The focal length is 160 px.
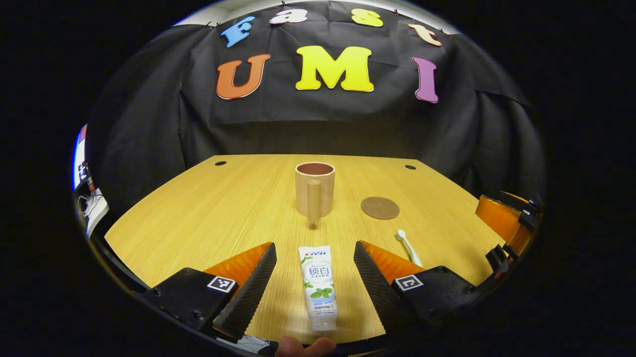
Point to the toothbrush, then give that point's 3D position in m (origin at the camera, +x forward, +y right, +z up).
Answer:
(408, 247), at (0.195, 0.143, -0.115)

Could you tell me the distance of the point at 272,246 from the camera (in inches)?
5.26

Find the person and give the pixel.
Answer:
[289,347]

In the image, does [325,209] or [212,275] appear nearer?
[212,275]

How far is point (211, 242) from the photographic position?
20.3 centimetres

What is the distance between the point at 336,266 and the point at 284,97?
663mm

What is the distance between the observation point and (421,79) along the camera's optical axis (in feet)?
1.497

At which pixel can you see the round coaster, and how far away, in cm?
(380, 208), 31.4 cm

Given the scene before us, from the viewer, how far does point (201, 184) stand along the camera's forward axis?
37.7cm

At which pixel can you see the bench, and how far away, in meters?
(198, 218), 0.251 meters

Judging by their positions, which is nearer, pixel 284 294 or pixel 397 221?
pixel 284 294

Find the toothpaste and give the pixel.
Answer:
(318, 287)

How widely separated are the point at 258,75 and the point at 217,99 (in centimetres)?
23.1

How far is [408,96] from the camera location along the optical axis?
0.519 meters

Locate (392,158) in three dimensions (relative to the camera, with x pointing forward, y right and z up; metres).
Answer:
(0.652, 0.345, 0.117)

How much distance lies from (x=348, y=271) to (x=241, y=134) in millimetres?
694

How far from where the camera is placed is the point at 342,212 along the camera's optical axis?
30.5 centimetres

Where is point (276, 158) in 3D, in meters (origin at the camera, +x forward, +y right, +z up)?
(0.603, -0.156, 0.104)

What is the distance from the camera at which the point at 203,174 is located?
0.442m

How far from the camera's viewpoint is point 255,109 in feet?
1.899

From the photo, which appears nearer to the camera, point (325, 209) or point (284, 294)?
point (284, 294)

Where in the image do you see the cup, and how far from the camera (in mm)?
(314,191), 237 mm

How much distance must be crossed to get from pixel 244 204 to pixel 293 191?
0.402 ft
